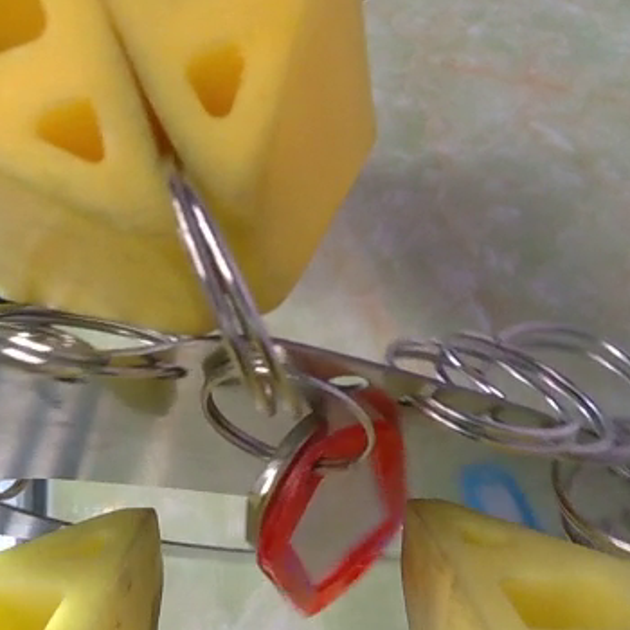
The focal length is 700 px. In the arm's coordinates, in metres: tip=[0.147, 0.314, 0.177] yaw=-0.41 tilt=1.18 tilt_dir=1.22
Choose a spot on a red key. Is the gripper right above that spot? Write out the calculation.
Red key: at (326, 506)
Where the gripper would land: (281, 538)
Gap right in the picture ≈ 0.007 m
Gap up in the picture ≈ 0.002 m
Picture right, in the arm's axes = (cos(yaw), sin(yaw)) = (cos(-0.41), sin(-0.41)) = (0.917, -0.399)
Picture up, in the arm's axes = (-sin(yaw), cos(yaw)) = (0.399, 0.917)
Move = gap right × picture right + gap up × picture up = 0.007 × (0.917, -0.399) + 0.002 × (0.399, 0.917) = (0.007, -0.001) m
New position = tip + move = (0.147, 0.314) + (0.007, -0.001) = (0.154, 0.313) m
Length of the move = √(0.007² + (-0.001)²) = 0.007 m
Lined up (within 0.02 m)? 0.007 < 0.02, so yes
